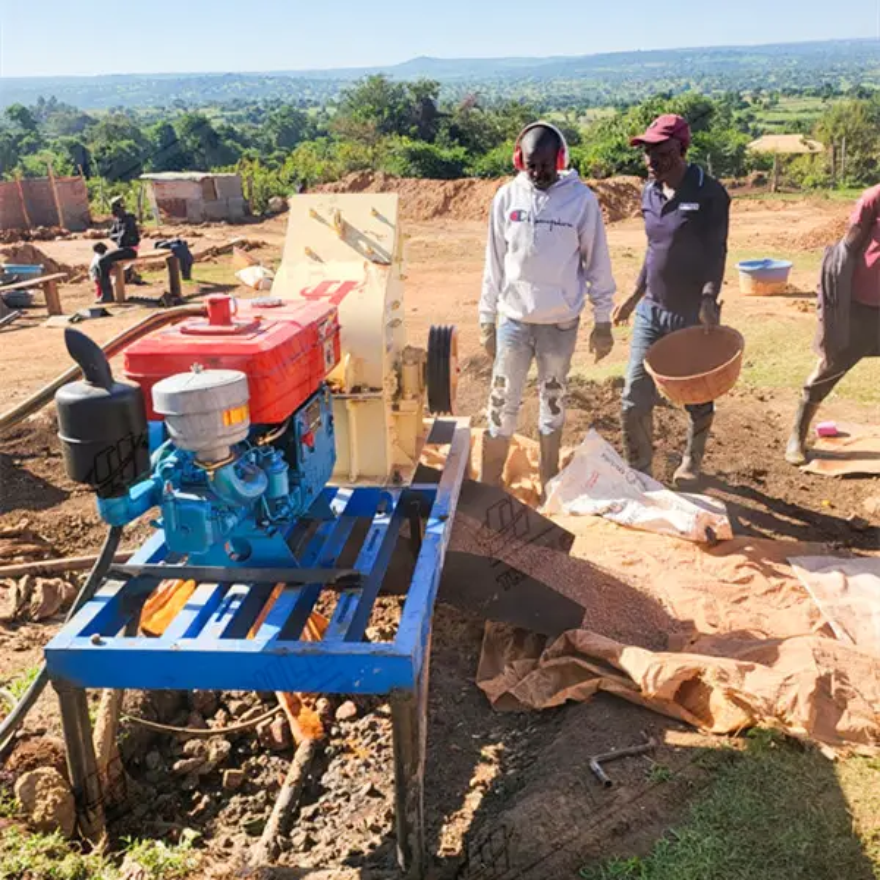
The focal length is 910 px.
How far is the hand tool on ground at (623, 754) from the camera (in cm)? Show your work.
Edge pixels: (599, 782), (653, 737)
Actual size ≈ 21.4 cm
Apparent size = √((653 − 599)² + (782 − 737)²) = 70 px
Depth = focal length × actual size / apparent size = 910 × 21.4 / 70 = 278.2 cm
